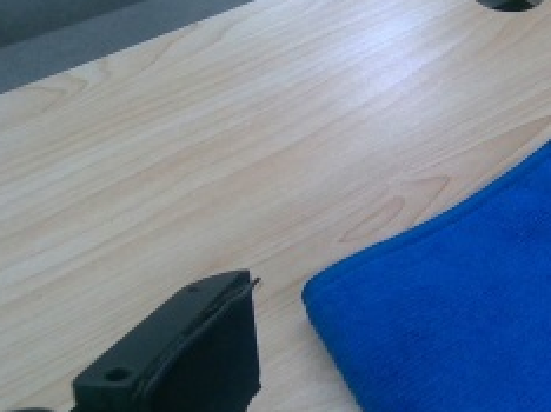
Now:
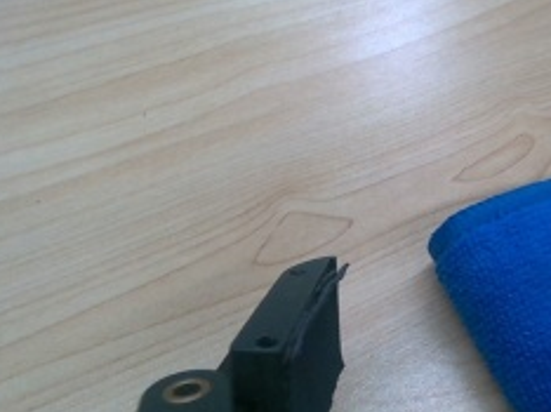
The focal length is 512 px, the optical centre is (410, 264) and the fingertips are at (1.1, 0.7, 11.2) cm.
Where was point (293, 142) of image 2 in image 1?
[220, 227]
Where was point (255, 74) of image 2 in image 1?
[192, 177]
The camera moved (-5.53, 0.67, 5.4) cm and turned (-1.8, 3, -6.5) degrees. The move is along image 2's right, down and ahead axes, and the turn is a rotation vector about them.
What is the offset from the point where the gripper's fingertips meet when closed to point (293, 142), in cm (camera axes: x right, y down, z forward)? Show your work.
In image 1: (220, 227)
Lens distortion: small
Corrected for the turn = (220, 227) rotated by (1.8, -3, 6.5) degrees = (195, 187)
Disparity in x = 195 - 293 = -98 px
Pixels from centre = 195 - 410 = -215 px
Depth = (focal length * move right - pixels from centre * move ahead) / disparity = (512 * (-5.53) - (-215) * 5.4) / (-98) = (-2831.36 - (-1161)) / (-98) = -1670.36 / (-98) = 17.0 cm
Right of the camera = (x - centre x) * depth / focal length = (293 - 410) * 17.0 / 512 = -3.9 cm
Down from the camera = (y - centre y) * depth / focal length = (142 - 264) * 17.0 / 512 = -4.1 cm
Offset = (right, down, depth) - fingertips = (-3.9, -4.1, 17.0) - (1.1, 0.7, 11.2) = (-5.0, -4.8, 5.8) cm
Would closing now pinch that exact spot? no
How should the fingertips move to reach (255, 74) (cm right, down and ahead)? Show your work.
In image 1: (192, 177)
Lens distortion: small
Corrected for the turn = (192, 177) rotated by (1.8, -3, 6.5) degrees = (171, 132)
Disparity in x = 171 - 255 = -84 px
Pixels from centre = 171 - 410 = -239 px
Depth = (focal length * move right - pixels from centre * move ahead) / disparity = (512 * (-5.53) - (-239) * 5.4) / (-84) = (-2831.36 - (-1290.6)) / (-84) = -1540.76 / (-84) = 18.3 cm
Right of the camera = (x - centre x) * depth / focal length = (255 - 410) * 18.3 / 512 = -5.5 cm
Down from the camera = (y - centre y) * depth / focal length = (74 - 264) * 18.3 / 512 = -6.8 cm
Offset = (right, down, depth) - fingertips = (-5.5, -6.8, 18.3) - (1.1, 0.7, 11.2) = (-6.6, -7.5, 7.1) cm
Would closing now pinch that exact spot? no
